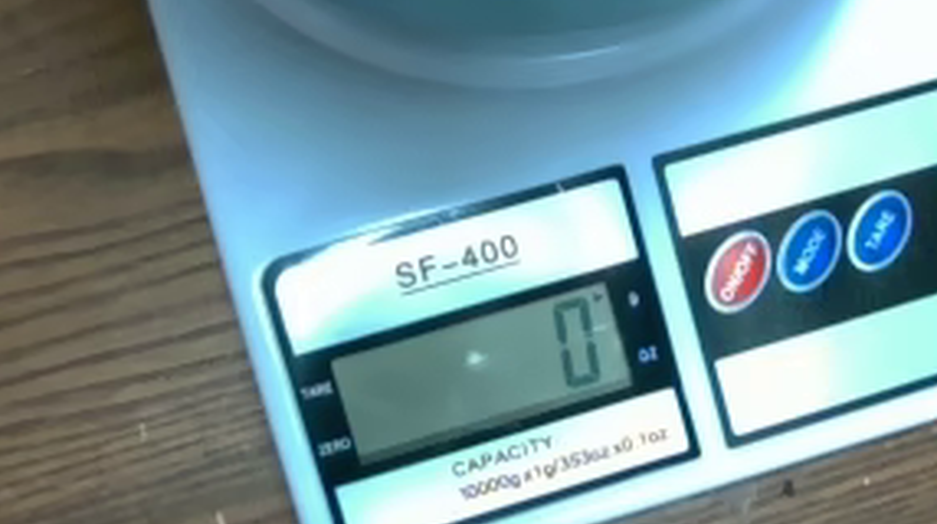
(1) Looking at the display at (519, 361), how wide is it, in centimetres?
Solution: Roughly 1.9 centimetres.
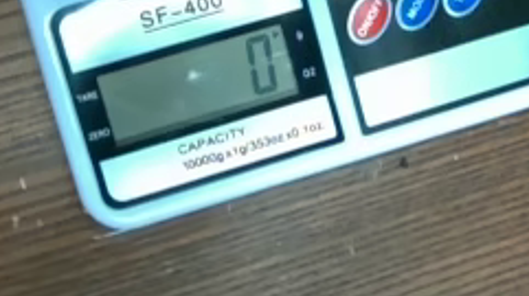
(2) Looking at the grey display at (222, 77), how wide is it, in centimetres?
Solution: Roughly 1.9 centimetres.
